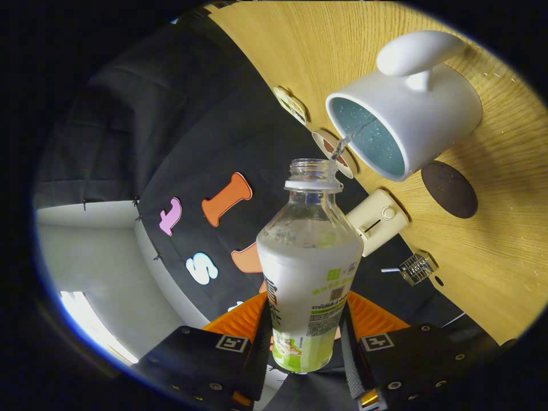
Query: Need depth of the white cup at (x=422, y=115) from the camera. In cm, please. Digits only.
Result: 5.4
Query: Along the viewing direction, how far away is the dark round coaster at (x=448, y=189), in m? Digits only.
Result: 0.157
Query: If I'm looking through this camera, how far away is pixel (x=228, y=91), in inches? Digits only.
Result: 33.9
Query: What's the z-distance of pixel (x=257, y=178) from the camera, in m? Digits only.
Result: 0.806
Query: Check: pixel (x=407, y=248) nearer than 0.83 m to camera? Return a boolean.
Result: True
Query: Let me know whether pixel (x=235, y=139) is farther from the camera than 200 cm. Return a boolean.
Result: False
